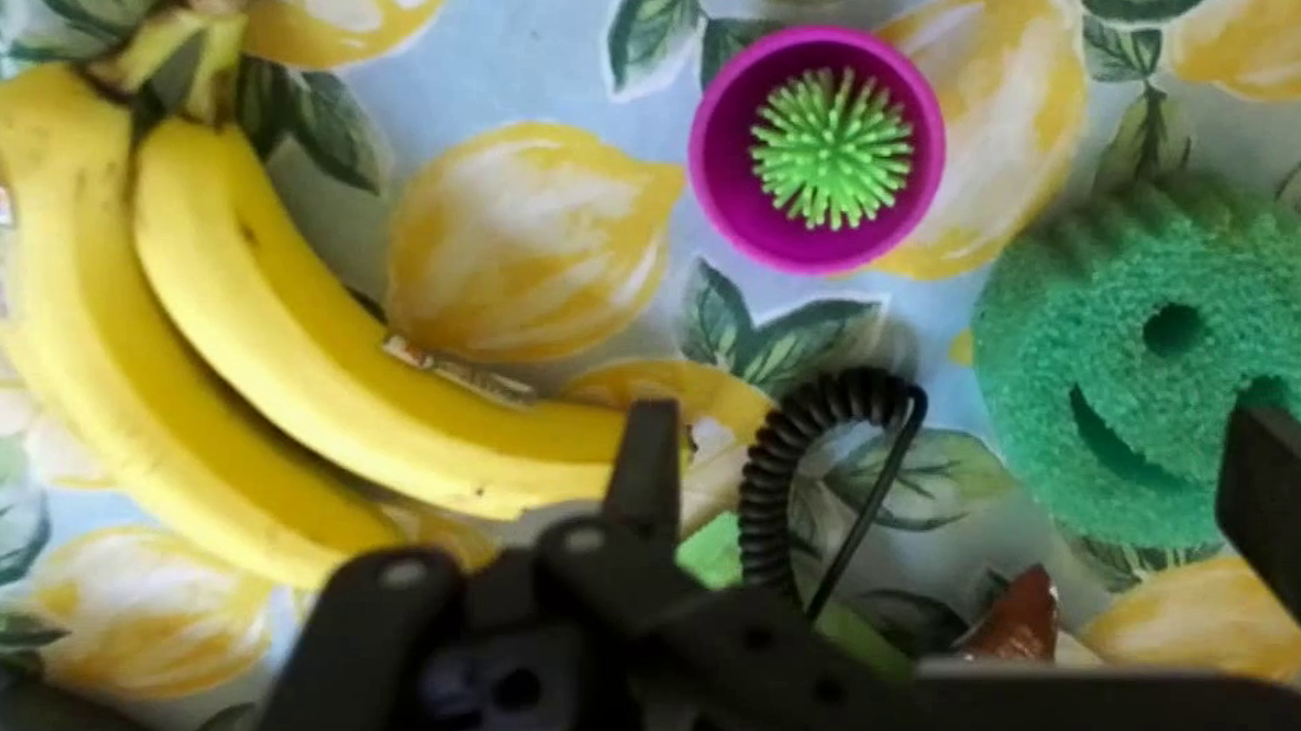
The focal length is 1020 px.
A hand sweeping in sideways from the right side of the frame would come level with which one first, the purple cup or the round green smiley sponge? the round green smiley sponge
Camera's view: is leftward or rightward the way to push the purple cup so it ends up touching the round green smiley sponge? rightward
